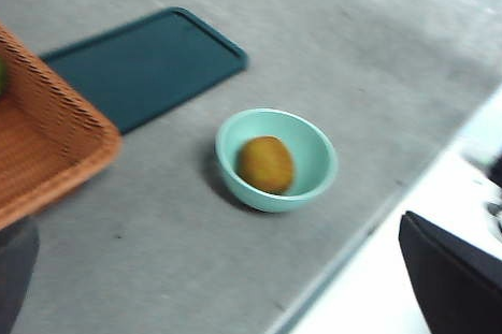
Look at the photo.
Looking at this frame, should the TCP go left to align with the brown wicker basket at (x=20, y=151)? yes
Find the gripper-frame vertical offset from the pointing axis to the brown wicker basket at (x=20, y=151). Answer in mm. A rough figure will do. 139mm down
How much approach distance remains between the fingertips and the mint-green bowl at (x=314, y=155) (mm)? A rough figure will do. 363mm
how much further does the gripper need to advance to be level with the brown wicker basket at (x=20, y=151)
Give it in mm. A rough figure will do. 337mm
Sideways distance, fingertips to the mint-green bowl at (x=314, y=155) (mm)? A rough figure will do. 98mm right
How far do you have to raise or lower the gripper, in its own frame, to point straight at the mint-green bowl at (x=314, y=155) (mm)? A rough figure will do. 155mm down
